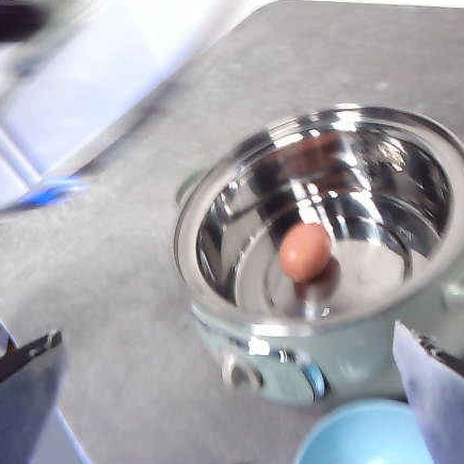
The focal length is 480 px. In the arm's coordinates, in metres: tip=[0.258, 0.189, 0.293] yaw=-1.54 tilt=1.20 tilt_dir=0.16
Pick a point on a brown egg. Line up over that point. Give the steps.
Brown egg: at (304, 254)
Going straight down, the gripper lands: below the image
Offset right in the image ~ 0.005 m
Offset up in the image ~ 0.214 m
Image right, in the arm's axes = (cos(yaw), sin(yaw)) = (cos(-1.54), sin(-1.54)) = (0.031, -1.000)
Image up, in the arm's axes = (-sin(yaw), cos(yaw)) = (1.000, 0.031)
Move = offset right * image right + offset up * image up = 0.005 * (0.031, -1.000) + 0.214 * (1.000, 0.031) = (0.214, 0.002) m
New position = tip + move = (0.258, 0.189) + (0.214, 0.002) = (0.472, 0.191) m
Distance to move = sqrt(0.214**2 + 0.002**2) = 0.214 m
Lined up before the move (within 0.02 m)? 0.214 >= 0.02, so no
